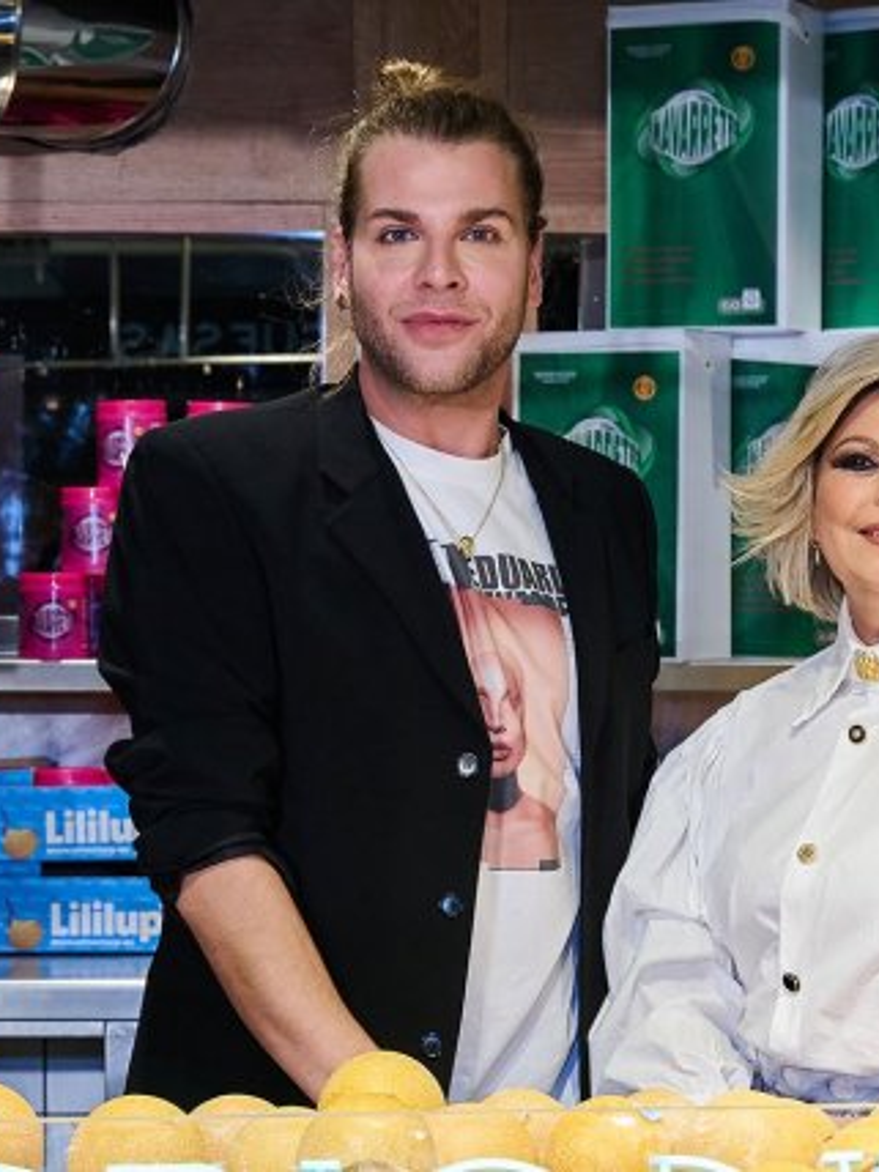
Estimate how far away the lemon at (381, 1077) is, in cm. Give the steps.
Opposite edges: (319, 1092), (443, 1092)
True span ~ 7.3 cm
Span in pixels = 443 - 319 = 124 px
Focal length ~ 2480 px
Depth = focal length * true span / span in pixels = 2480 * 7.3 / 124 = 146.0 cm
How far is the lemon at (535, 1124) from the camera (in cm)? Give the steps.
Opposite edges: (490, 1096), (544, 1160)
True span ~ 4.4 cm
Span in pixels = sqrt((544 - 490)**2 + (1160 - 1096)**2) = 84 px
Depth = focal length * true span / span in pixels = 2480 * 4.4 / 84 = 129.9 cm
